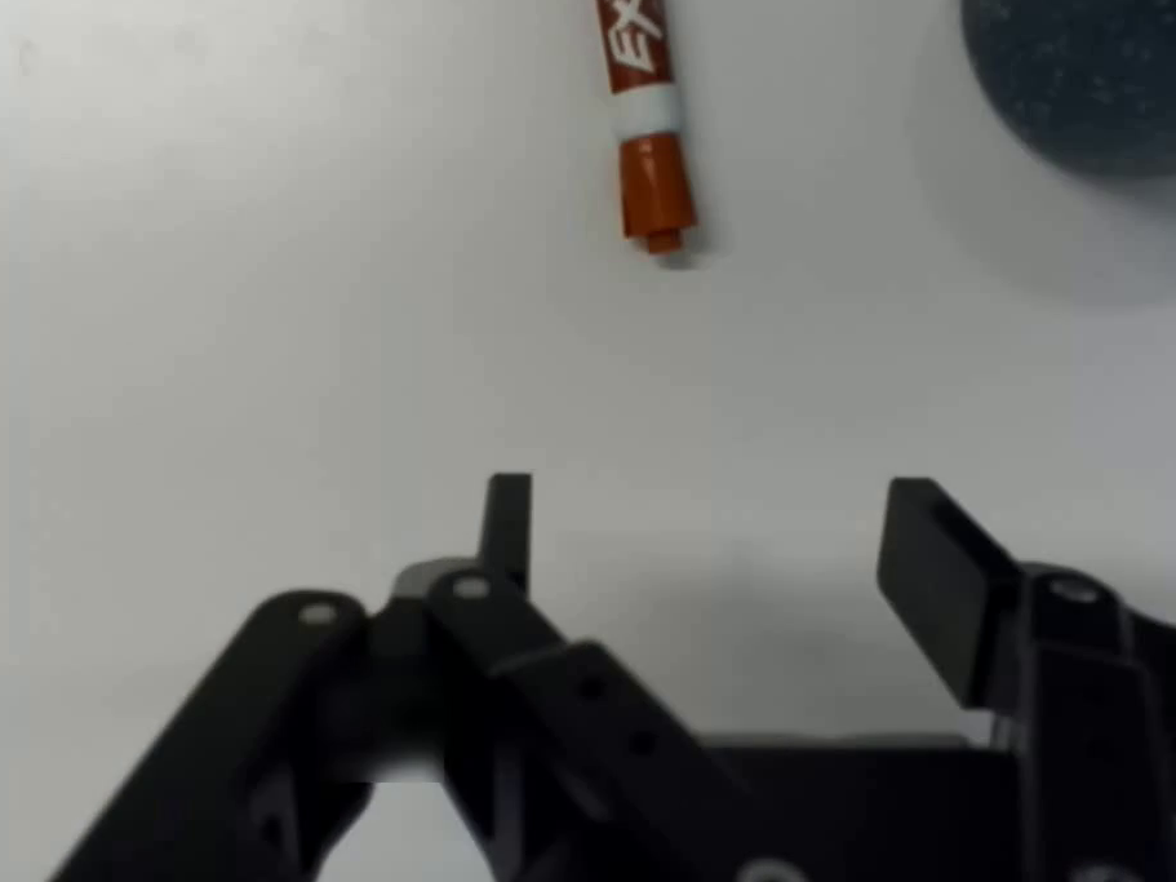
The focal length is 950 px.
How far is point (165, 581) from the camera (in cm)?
25.6
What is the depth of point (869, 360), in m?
0.253
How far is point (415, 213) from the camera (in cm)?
24.6
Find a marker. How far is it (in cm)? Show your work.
Pixel: (660, 212)
Endpoints: (614, 104), (679, 96)
Span in the image = √((679 - 614)² + (104 - 96)²) = 65 px
Physical span ≈ 1.7 cm
Distance from the camera = focal length × physical span / span in the image = 950 × 1.7 / 65 = 24.8 cm
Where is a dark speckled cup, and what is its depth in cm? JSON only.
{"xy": [1159, 57], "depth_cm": 18.0}
